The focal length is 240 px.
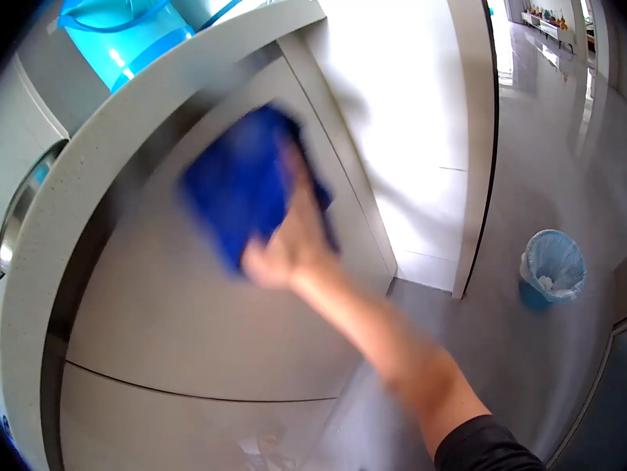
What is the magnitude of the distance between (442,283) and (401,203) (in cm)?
35.8

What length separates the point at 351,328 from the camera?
10.14 inches

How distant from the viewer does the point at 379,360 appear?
259mm

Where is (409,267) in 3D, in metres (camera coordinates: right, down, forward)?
(0.277, 0.089, 0.651)

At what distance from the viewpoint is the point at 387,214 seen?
19.67 inches

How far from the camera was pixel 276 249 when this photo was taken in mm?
235

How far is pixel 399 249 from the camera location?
598 mm

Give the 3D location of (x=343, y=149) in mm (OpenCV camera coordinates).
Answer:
(45, -134, 356)

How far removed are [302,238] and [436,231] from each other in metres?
0.334

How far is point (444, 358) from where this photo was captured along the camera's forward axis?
23.4 centimetres

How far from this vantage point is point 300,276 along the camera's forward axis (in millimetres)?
255

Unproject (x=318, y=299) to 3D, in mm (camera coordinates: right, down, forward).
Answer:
(5, 69, 256)

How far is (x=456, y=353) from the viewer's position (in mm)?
594

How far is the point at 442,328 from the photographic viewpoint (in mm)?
651
